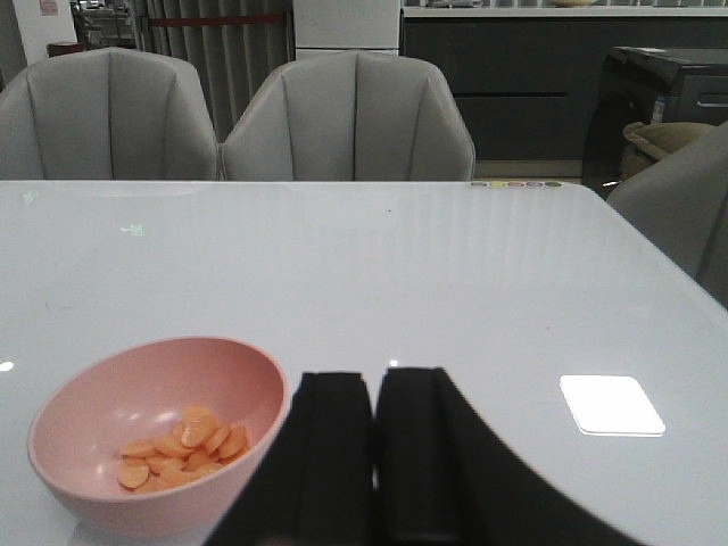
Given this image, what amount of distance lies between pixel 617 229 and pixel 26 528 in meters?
0.65

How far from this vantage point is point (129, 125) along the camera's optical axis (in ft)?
3.75

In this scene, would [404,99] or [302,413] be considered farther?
[404,99]

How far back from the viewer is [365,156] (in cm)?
114.9

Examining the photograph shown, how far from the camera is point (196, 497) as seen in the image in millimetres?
263

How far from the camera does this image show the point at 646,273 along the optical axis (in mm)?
583

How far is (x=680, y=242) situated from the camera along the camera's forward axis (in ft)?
2.47

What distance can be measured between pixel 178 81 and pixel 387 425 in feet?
3.76

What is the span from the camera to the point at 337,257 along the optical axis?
2.034 ft

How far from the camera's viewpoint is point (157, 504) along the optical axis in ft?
0.84

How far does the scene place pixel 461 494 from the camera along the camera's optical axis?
7.8cm

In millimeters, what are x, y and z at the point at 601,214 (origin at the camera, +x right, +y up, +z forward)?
(314, 60, 735)

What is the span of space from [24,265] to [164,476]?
15.51 inches

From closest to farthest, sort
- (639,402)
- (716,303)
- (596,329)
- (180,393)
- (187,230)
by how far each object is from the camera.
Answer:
1. (180,393)
2. (639,402)
3. (596,329)
4. (716,303)
5. (187,230)

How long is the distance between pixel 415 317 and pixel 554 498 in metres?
0.43

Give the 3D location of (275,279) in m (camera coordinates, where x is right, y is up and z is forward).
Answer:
(-0.087, -0.020, 0.575)

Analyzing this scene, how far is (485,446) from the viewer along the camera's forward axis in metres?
0.09

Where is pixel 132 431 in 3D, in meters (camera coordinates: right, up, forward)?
(-0.142, -0.107, 0.352)

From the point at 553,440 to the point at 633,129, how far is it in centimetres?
148.1

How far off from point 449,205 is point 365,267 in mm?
226

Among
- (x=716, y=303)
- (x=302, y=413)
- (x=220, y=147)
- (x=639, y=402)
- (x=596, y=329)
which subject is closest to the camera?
(x=302, y=413)

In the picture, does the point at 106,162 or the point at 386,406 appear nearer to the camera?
the point at 386,406
